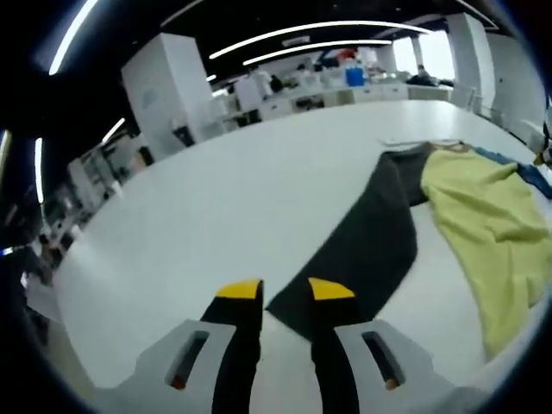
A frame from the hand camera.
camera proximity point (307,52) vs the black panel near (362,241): black panel near (362,241)
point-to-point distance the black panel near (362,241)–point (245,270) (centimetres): 13.8
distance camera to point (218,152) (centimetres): 67.7
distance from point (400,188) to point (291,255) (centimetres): 17.3
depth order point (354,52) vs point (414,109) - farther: point (354,52)
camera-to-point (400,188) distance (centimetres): 21.6
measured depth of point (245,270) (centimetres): 20.4
